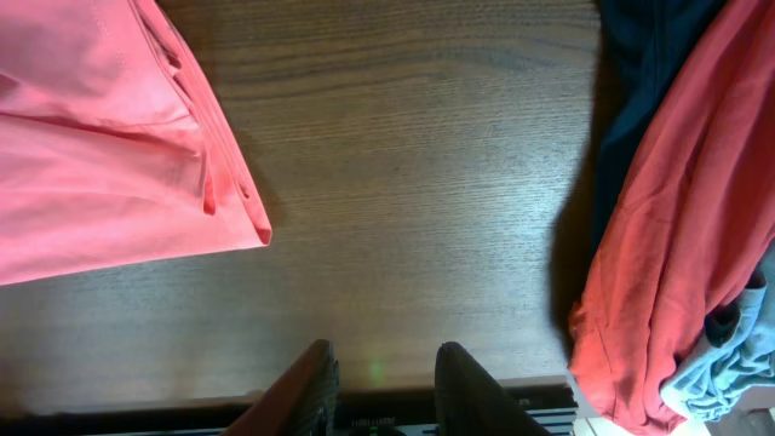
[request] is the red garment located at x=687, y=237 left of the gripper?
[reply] No.
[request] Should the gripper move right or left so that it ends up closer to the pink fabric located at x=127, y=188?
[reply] left
